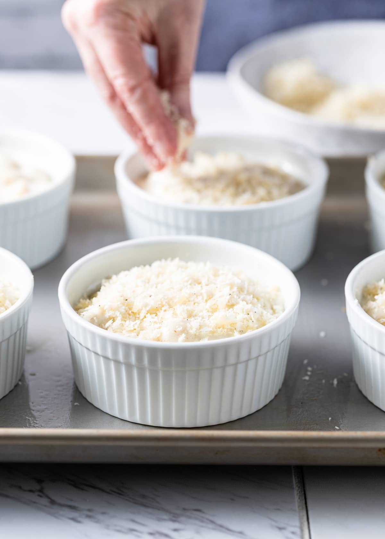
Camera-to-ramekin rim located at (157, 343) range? 0.424 meters
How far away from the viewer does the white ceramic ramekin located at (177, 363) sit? 0.427 meters
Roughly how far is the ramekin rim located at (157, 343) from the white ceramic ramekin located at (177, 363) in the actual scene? 0.012 meters
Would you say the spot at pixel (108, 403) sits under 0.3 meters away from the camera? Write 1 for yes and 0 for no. 0
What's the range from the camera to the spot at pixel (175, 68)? 0.609 meters
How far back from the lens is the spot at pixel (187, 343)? 0.425 meters
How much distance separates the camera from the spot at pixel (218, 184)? 0.580 meters
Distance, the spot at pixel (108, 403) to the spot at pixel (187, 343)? 0.049 meters
